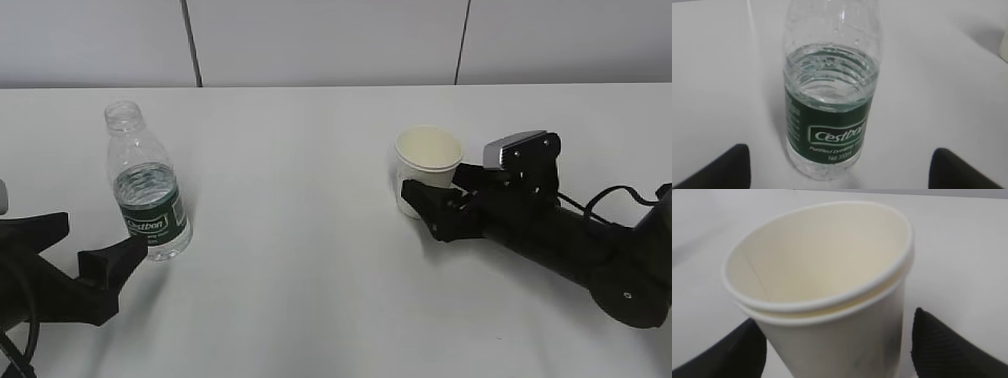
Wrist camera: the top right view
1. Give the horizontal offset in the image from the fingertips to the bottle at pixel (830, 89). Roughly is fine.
7 millimeters left
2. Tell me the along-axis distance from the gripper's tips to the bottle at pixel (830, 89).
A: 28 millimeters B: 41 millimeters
B
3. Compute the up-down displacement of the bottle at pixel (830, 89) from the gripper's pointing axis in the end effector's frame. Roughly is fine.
16 millimeters up
